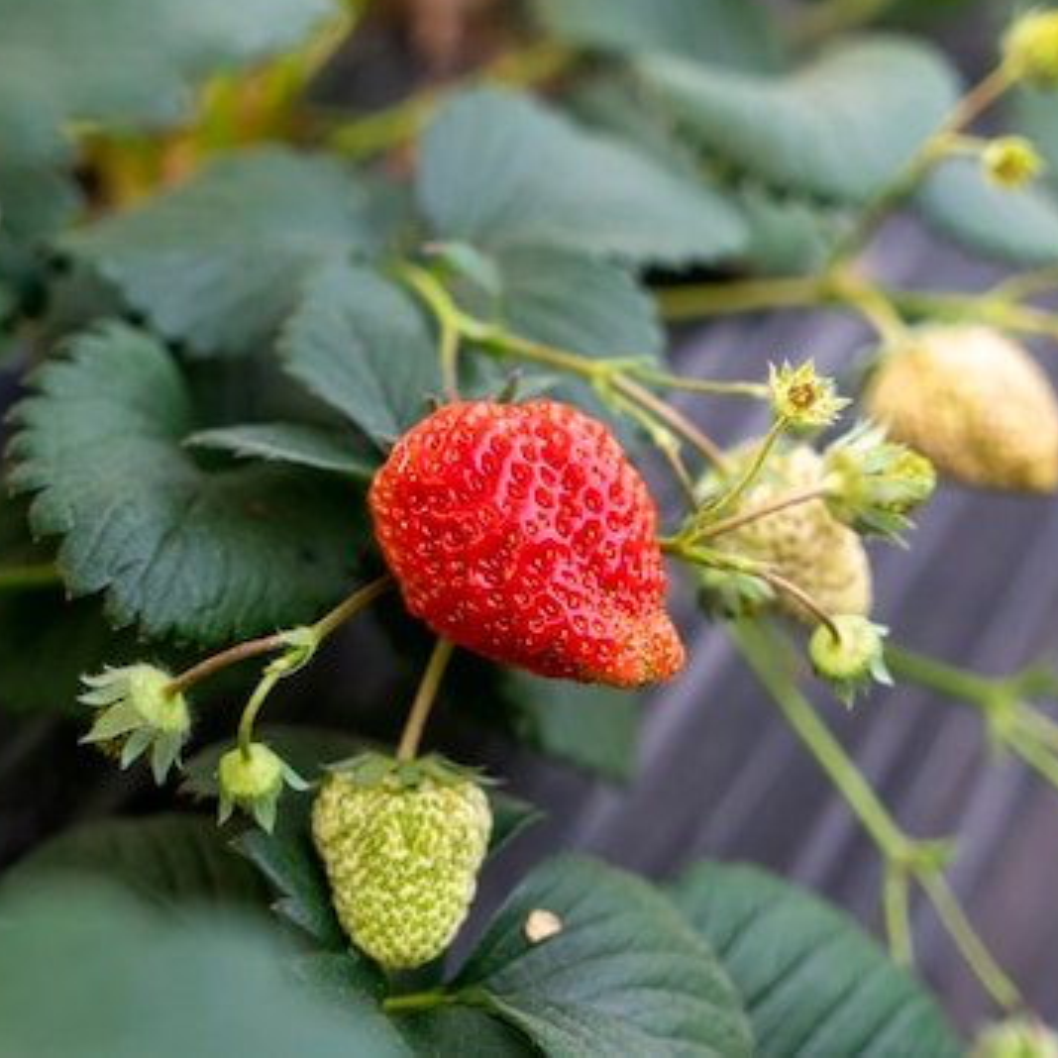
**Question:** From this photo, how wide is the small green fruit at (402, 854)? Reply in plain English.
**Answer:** About 1.8 centimeters.

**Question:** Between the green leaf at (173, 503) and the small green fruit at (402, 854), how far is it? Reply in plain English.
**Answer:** approx 5.0 centimeters

